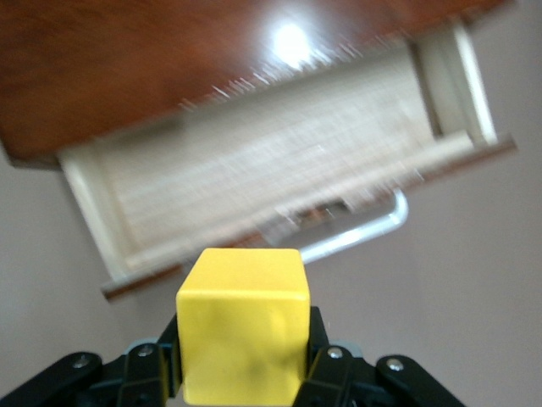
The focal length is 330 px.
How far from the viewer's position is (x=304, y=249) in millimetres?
276

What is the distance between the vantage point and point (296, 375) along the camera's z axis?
0.126 metres

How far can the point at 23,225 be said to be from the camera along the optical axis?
1.272 ft

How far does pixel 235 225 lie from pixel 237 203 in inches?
1.11

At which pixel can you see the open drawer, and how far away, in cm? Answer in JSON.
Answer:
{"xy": [271, 182], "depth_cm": 29.7}

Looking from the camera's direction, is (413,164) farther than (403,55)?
No

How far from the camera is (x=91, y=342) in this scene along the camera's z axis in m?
0.407

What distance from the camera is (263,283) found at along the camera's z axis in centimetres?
13.1

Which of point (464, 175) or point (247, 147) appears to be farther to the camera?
point (464, 175)

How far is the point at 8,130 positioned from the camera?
0.194 meters

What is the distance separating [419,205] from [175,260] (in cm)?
33.7

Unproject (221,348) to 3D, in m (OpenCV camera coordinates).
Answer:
(-0.020, 0.055, 0.125)

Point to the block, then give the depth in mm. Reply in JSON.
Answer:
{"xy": [242, 321], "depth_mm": 123}

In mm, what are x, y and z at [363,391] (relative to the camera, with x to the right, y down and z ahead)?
(29, 59, 103)

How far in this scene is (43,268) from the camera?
0.394 metres

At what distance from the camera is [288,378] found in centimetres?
12.6

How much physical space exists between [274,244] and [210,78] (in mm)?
130

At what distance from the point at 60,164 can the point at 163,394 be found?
213 mm

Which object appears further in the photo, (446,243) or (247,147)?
(446,243)
